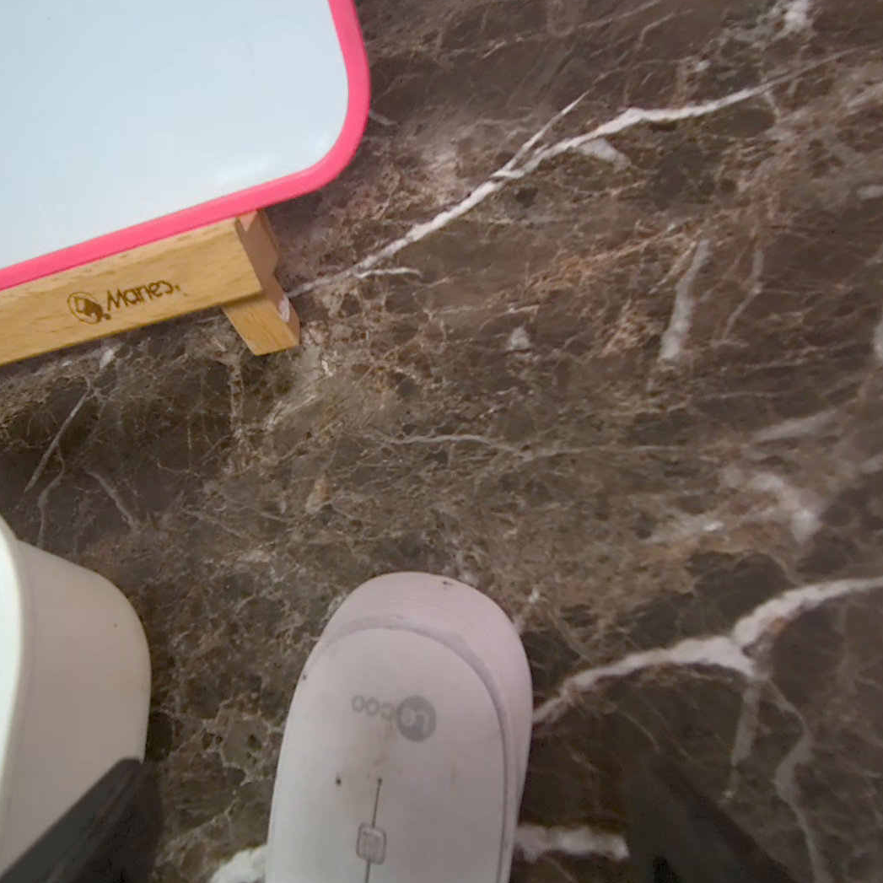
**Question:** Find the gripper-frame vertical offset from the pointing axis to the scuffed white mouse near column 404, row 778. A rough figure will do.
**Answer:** Down by 3 centimeters.

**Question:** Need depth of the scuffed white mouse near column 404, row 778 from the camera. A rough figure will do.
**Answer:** About 13 centimeters.

